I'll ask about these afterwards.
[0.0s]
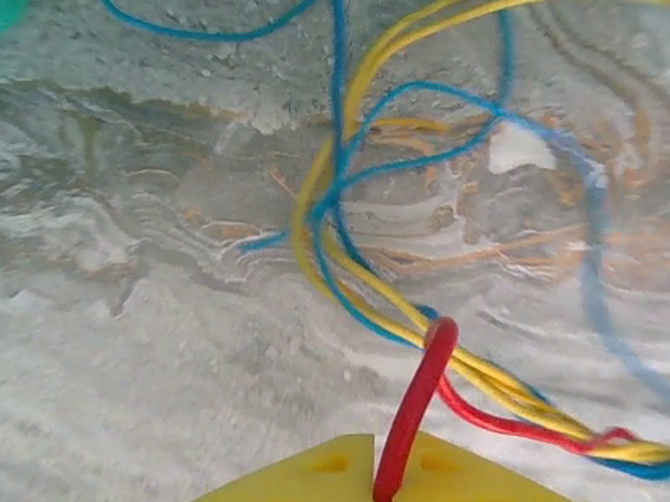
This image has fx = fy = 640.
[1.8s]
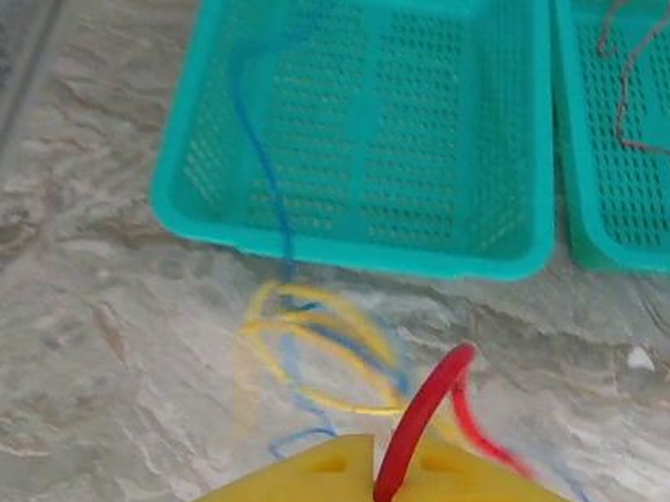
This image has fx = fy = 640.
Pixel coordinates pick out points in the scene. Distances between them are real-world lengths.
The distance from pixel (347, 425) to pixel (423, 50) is 34.8 cm.
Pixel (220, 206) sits 49.5 cm from the camera.
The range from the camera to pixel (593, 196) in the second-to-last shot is 19.8 cm.
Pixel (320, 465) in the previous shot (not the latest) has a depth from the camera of 8.1 cm.
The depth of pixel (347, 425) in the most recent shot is 46.0 cm.
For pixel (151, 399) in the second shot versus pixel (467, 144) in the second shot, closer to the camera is pixel (151, 399) in the second shot.
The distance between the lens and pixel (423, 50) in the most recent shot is 59.0 cm.
